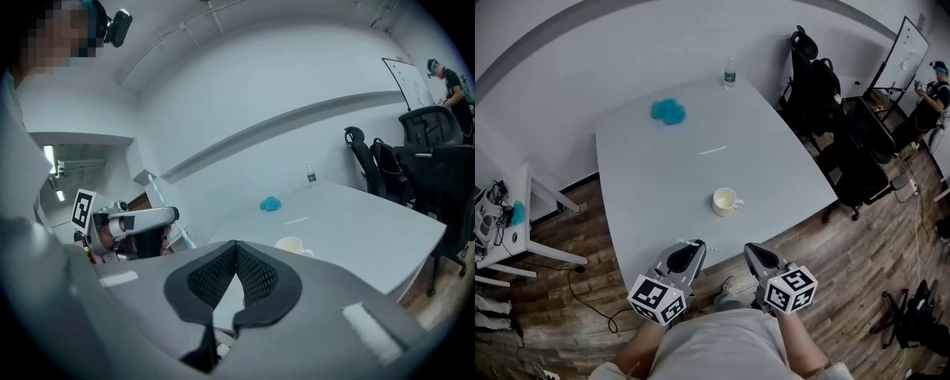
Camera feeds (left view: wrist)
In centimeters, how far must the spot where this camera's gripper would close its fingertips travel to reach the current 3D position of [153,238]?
15.1

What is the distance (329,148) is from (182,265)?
1.47 metres

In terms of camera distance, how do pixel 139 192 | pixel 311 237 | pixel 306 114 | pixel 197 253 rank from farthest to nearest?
pixel 139 192 > pixel 306 114 > pixel 311 237 > pixel 197 253

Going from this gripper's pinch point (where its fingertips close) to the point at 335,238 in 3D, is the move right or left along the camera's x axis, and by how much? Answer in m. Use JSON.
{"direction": "right", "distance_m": 0.355}

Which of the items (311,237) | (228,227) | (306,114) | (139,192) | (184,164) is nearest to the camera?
(311,237)

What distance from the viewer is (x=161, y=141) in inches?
50.05

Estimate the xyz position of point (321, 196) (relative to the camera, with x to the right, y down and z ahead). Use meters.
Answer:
(0.564, 0.058, 0.663)

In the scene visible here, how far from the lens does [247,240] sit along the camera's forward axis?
21.91 inches

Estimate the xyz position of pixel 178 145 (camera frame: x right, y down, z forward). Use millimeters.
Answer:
(-718, -516, 1216)

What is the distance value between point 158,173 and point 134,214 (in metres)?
1.58

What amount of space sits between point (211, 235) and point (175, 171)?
1.02 meters

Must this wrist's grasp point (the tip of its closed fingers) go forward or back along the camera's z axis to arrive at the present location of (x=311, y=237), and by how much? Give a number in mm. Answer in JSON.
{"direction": "forward", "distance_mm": 273}

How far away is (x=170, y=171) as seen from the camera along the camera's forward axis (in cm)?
138.6

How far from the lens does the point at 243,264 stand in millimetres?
87

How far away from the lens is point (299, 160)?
42.65 inches

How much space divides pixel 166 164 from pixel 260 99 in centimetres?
133.1

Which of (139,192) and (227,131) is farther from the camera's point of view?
(139,192)

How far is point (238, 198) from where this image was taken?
1287 mm

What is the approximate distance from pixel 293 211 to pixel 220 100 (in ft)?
4.16

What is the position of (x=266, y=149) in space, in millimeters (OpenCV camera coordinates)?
(298, -408, 1142)

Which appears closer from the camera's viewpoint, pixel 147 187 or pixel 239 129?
pixel 239 129

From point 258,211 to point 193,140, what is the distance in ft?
3.35

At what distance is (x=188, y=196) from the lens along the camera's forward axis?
144.8 cm

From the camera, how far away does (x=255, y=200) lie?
124.6 centimetres

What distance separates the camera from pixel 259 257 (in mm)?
73

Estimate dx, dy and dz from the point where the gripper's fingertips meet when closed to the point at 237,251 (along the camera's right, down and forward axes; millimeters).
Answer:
(6, 8, -8)

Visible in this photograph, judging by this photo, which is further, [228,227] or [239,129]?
[239,129]
